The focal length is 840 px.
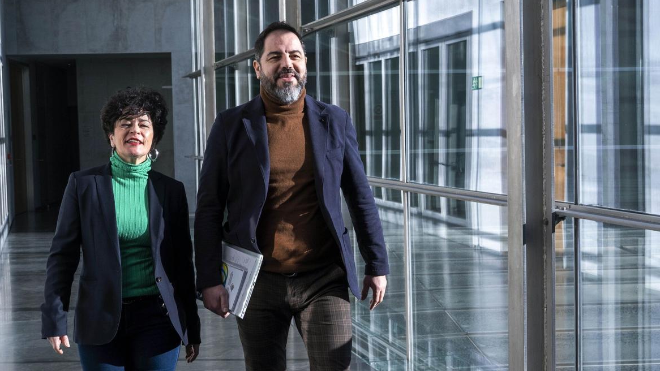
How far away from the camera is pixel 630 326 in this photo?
3047 mm

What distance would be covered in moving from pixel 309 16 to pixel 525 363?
4345mm

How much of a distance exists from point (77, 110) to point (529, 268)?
24.6 m

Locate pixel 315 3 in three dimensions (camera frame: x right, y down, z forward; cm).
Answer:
(-12, -153, 706)

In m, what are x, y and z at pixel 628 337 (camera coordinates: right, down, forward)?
(1.09, 0.56, 3.07)

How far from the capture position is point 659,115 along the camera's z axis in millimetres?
2743

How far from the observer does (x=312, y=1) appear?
7.10 meters

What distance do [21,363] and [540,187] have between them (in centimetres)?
459

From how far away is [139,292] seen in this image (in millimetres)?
3035

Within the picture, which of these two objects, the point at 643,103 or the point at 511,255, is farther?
the point at 511,255

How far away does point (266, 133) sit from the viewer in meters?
3.11

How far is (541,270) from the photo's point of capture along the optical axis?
11.6 feet

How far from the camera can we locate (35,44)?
2067 cm

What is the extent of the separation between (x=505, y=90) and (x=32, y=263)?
381 inches

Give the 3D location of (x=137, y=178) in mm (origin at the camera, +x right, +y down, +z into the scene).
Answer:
(-719, -24, 3126)

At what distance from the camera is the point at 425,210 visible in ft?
16.7

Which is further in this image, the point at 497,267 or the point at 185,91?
the point at 185,91

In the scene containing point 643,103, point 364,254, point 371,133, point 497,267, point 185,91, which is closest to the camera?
point 643,103

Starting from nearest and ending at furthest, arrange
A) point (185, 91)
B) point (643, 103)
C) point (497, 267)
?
point (643, 103) < point (497, 267) < point (185, 91)

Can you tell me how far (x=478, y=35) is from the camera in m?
4.33

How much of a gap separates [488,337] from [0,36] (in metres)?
16.7

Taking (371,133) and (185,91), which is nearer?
(371,133)

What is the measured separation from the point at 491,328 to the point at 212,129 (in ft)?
6.47
